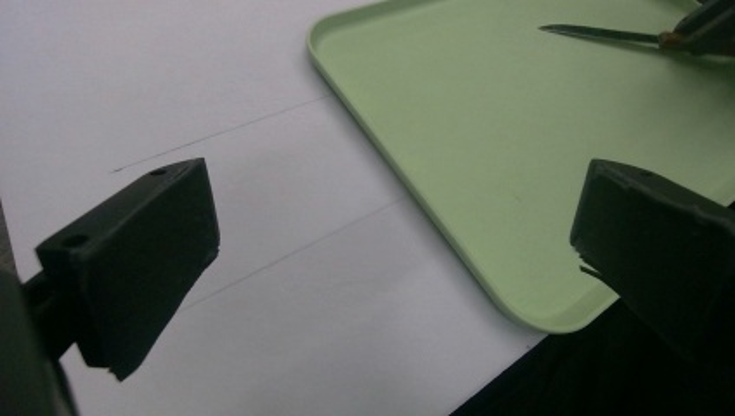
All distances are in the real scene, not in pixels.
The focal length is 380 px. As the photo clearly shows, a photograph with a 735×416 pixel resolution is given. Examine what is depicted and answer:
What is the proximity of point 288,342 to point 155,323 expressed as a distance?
0.374ft

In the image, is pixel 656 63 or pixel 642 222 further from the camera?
pixel 656 63

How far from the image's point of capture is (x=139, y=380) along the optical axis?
16.2 cm

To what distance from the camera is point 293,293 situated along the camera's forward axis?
7.42 inches

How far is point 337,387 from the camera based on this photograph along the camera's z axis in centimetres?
17.1

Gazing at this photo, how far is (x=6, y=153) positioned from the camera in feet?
0.661

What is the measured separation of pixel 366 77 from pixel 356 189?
0.306ft

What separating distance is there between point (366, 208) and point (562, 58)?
0.223m

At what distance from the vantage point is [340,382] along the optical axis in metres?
0.172

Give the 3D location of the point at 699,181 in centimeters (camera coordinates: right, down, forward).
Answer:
(23.5, -1.9, 26.4)

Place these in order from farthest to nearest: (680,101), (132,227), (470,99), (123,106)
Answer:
(680,101)
(470,99)
(123,106)
(132,227)

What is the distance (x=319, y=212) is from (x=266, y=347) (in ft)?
0.249

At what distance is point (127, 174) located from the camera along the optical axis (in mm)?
207

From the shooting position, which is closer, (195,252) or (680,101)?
(195,252)

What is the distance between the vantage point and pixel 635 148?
27.1 centimetres

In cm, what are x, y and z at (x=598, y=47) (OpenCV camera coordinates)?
(20.0, -13.9, 32.3)

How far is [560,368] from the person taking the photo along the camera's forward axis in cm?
18.8

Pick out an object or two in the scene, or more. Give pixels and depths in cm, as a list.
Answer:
- tray (468, 130): 25.6 cm
- blade (598, 33): 33.0 cm
